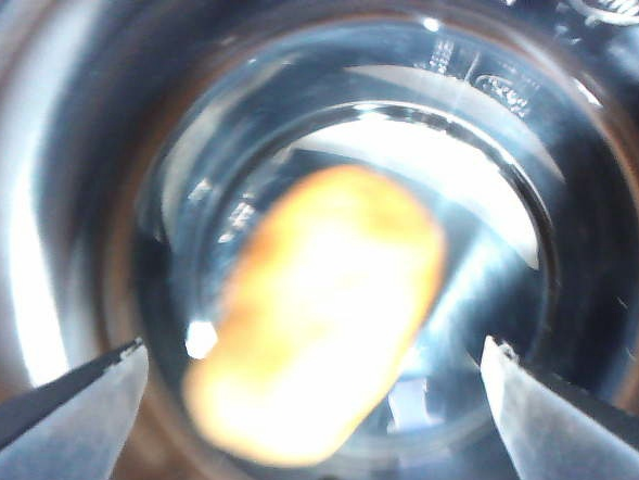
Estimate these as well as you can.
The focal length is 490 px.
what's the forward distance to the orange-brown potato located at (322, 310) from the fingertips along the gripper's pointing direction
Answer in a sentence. The orange-brown potato located at (322, 310) lies ahead of the gripper tips, along the gripper axis, by 3.3 cm.
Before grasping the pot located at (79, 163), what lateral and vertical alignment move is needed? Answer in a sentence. To center the pot located at (79, 163) on the tool axis, the gripper moves 7.8 cm left and 4.4 cm up.
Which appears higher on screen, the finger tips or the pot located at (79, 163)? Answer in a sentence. The pot located at (79, 163) is higher in the picture.
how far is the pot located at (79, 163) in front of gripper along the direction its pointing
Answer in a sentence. Along the gripper's pointing direction, the pot located at (79, 163) lies ahead of the fingertips by 4.3 cm.
